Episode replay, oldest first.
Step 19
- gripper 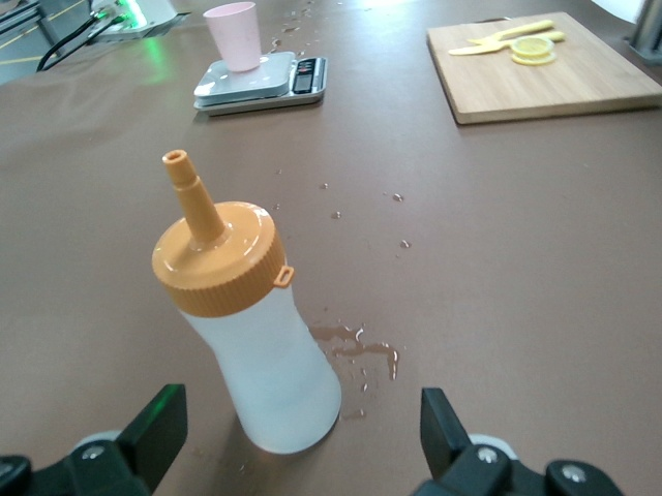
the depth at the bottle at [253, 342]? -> 180 mm
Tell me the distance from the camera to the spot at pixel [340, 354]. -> 299 mm
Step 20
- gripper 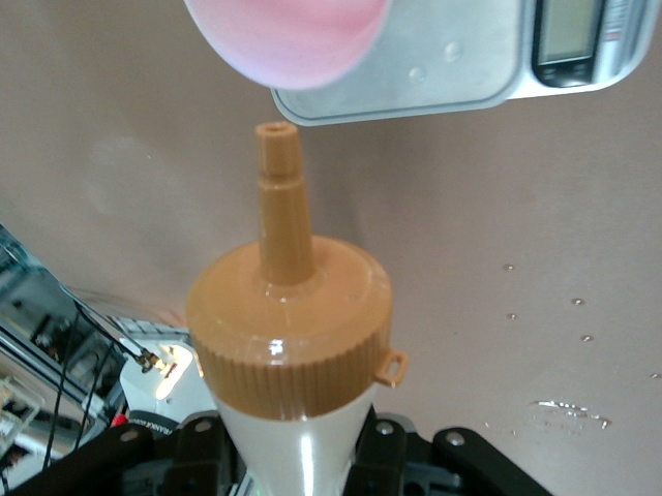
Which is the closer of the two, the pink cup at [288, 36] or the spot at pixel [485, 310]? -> The pink cup at [288, 36]
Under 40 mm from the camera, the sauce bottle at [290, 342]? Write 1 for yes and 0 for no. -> 0
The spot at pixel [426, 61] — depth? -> 216 mm
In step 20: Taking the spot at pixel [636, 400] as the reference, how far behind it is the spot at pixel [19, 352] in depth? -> 714 mm
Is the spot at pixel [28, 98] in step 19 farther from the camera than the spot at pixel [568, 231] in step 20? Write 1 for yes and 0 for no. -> 1
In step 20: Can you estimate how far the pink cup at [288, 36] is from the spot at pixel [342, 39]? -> 25 mm
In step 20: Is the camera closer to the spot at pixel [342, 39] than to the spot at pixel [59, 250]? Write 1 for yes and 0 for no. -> 1
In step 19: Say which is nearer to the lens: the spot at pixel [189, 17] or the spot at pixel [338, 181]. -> The spot at pixel [338, 181]
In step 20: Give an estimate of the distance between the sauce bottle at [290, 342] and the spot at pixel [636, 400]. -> 495 mm
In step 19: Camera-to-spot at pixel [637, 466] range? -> 224 mm
